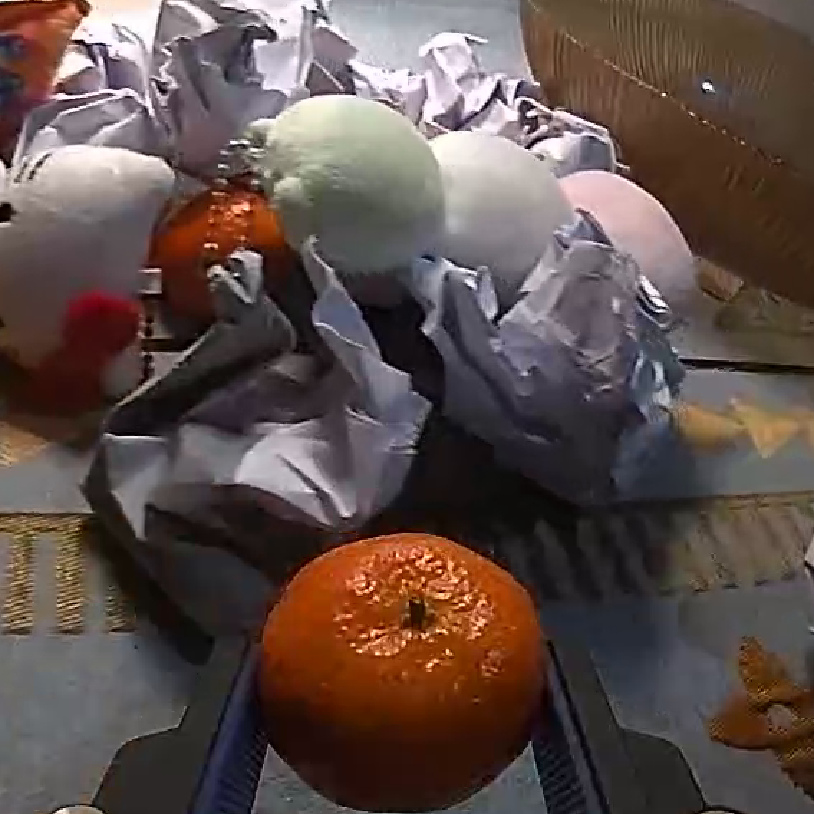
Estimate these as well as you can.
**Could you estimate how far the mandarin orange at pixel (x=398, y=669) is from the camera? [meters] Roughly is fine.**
I'd estimate 0.10 m.

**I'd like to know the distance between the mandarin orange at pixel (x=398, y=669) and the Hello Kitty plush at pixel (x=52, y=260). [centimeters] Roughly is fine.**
That's roughly 13 cm.

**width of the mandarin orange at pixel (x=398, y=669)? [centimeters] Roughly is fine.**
Probably around 4 cm.

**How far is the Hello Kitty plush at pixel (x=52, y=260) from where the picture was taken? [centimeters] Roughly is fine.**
Approximately 18 cm.

